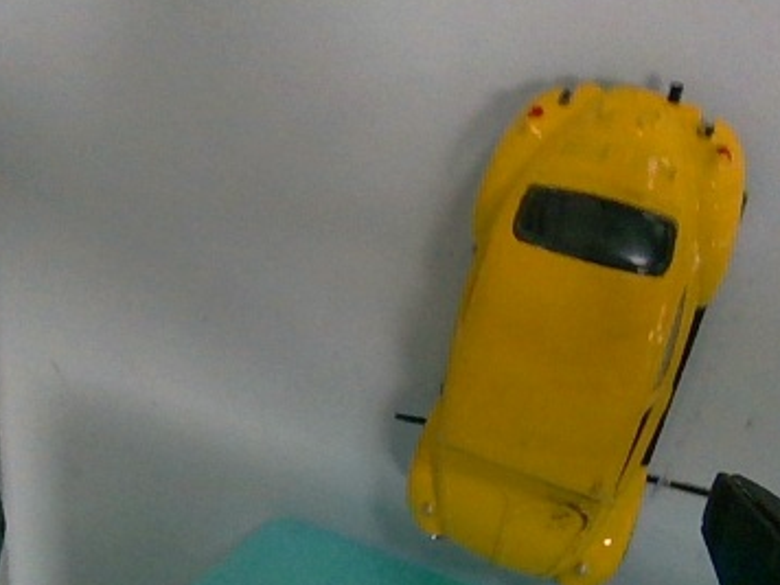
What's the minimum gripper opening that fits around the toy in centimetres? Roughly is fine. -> 4 cm
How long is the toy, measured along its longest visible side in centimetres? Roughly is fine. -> 10 cm
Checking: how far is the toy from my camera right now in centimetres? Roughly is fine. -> 15 cm
